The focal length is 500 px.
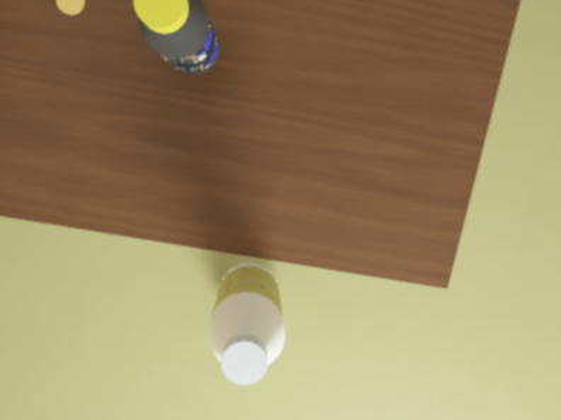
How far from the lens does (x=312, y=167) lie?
18.03 inches

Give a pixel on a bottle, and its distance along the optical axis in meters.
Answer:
[247,323], 0.339 meters

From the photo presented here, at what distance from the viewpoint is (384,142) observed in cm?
45.8

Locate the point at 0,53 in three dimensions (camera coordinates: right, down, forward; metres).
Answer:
(-0.243, -0.135, 0.433)

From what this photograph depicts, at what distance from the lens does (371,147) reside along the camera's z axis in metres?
0.46

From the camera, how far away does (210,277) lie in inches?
18.43

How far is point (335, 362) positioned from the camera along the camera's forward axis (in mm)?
485

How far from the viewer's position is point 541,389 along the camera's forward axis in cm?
49.8

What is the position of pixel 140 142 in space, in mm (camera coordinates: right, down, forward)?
(-126, -60, 448)

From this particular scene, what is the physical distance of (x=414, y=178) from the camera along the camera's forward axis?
0.46 metres

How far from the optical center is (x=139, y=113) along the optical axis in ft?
1.46
